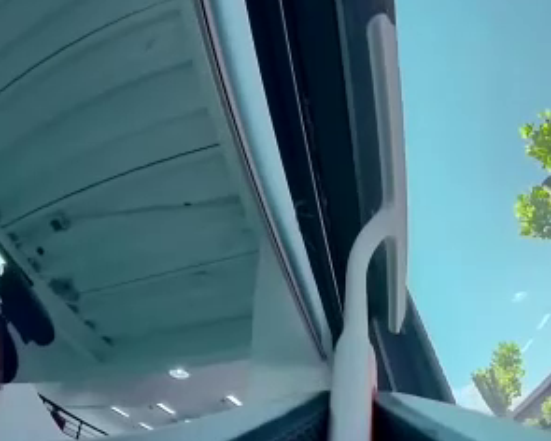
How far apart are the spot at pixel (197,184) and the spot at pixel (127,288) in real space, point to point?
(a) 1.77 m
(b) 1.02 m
b
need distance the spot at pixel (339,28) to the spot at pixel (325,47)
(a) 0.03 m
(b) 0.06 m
a
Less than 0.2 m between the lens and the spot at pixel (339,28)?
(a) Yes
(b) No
b
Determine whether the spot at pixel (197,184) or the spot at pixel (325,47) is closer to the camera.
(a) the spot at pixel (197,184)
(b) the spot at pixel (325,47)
b
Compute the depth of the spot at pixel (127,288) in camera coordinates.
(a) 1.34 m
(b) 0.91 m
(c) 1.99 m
c
